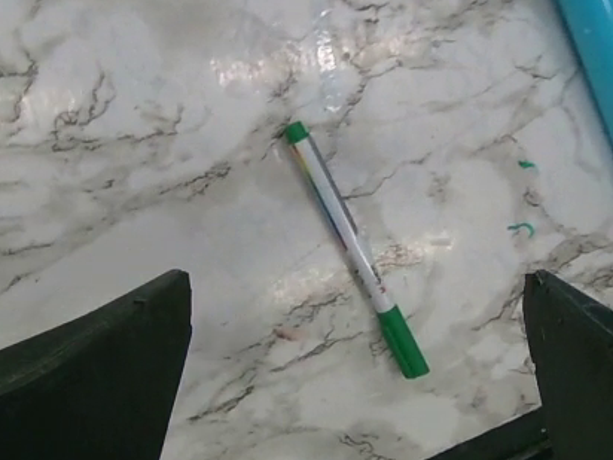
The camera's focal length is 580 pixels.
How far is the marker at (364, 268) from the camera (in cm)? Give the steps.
Physical span: about 13.9 cm
Edges: (293, 122), (417, 375)
Span in pixels = sqrt((417 - 293)^2 + (375 - 122)^2) = 282 px
Depth = focal length * physical span / span in pixels = 580 * 13.9 / 282 = 28.6 cm
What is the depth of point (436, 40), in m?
0.30
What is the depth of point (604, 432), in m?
0.10
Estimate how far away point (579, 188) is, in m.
0.35
